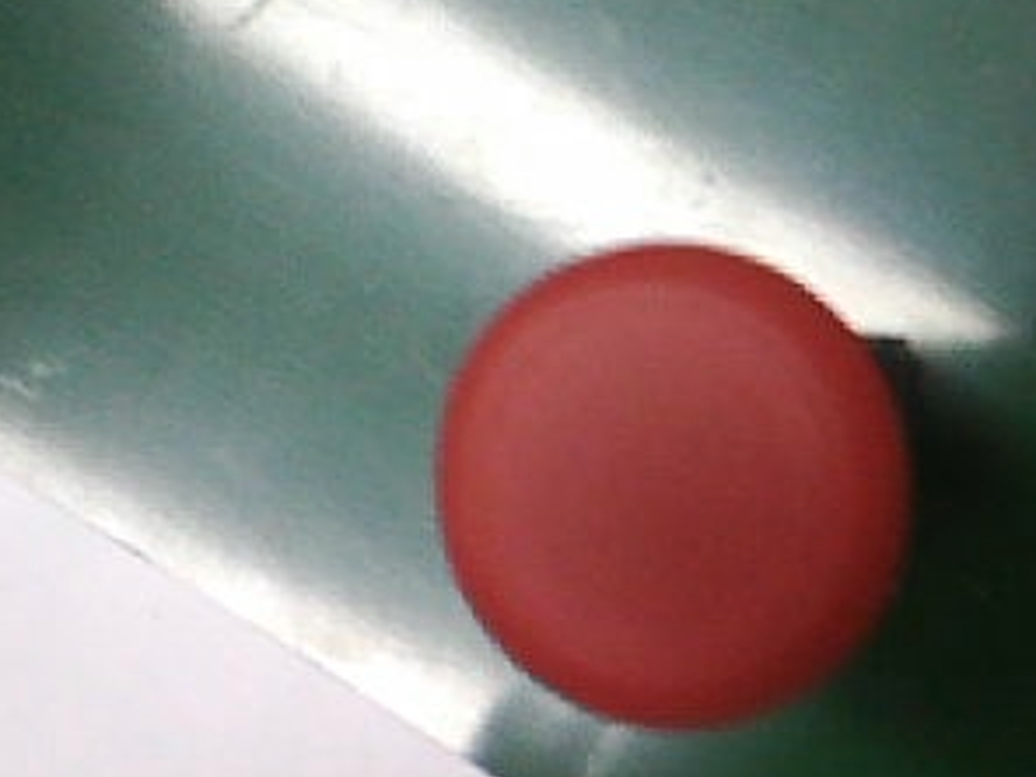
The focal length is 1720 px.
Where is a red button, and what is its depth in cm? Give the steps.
Position in the image: (670, 432)
Edges: (673, 246), (673, 726)
Size in the image = 726 − 246 = 480 px
Physical size ≈ 3.5 cm
Depth = focal length × physical size ÷ size in the image = 1720 × 3.5 ÷ 480 = 12.5 cm
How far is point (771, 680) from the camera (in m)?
0.12
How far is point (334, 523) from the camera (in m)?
0.22
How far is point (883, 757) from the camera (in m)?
0.21
